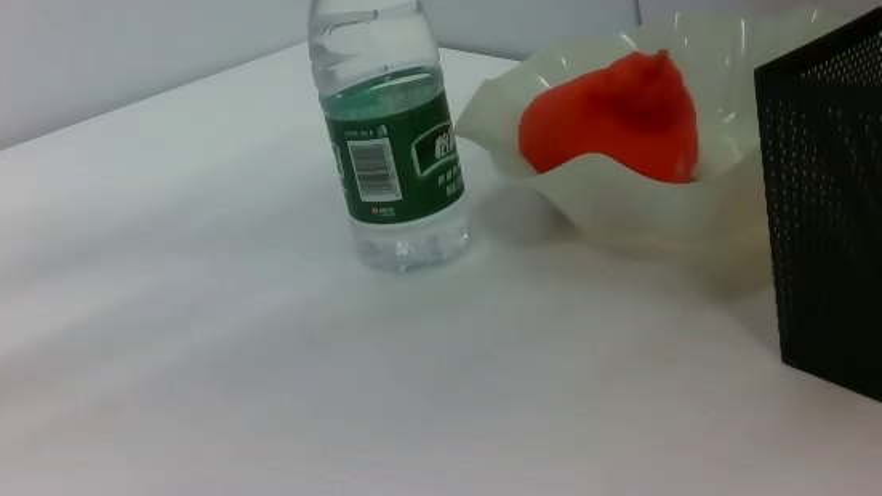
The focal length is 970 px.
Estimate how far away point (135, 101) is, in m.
0.878
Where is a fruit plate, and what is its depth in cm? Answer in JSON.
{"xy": [756, 47], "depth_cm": 53.6}
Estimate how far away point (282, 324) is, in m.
0.446
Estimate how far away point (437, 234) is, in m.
0.457
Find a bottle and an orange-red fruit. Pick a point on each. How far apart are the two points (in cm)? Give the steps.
Bottle: pixel (388, 120), depth ≈ 43.4 cm
Orange-red fruit: pixel (617, 117), depth ≈ 45.6 cm
Difference in the image plane ≈ 10.8 cm
Depth difference = 45.6 - 43.4 = 2.2 cm
Total distance = √(difference in the image plane² + depth difference²) = √(10.8² + 2.2²) = 11.0 cm
